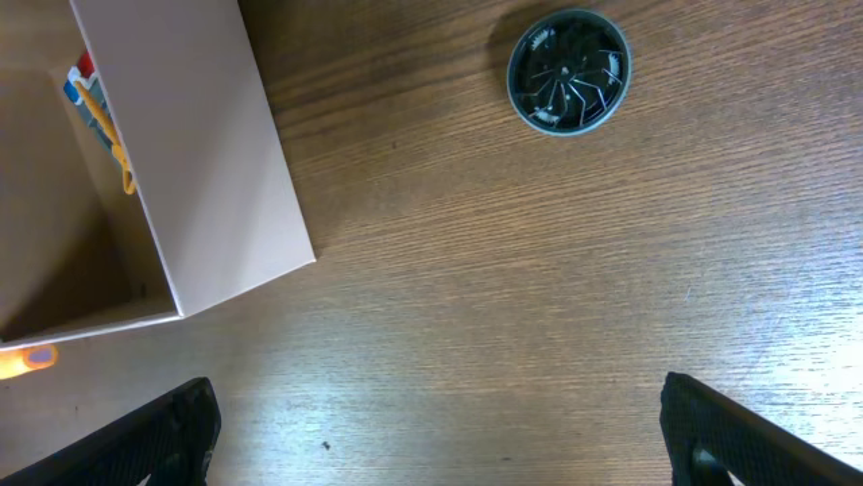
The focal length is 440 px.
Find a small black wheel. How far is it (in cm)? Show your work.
Location: (571, 61)
Edges: (507, 72), (630, 72)
Apparent span = 630 − 507 = 123 px
Real span ≈ 5.2 cm
Distance = focal length × real span / apparent span = 440 × 5.2 / 123 = 18.6 cm
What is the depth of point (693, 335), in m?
0.219
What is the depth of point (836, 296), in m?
0.196
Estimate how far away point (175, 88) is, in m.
0.209
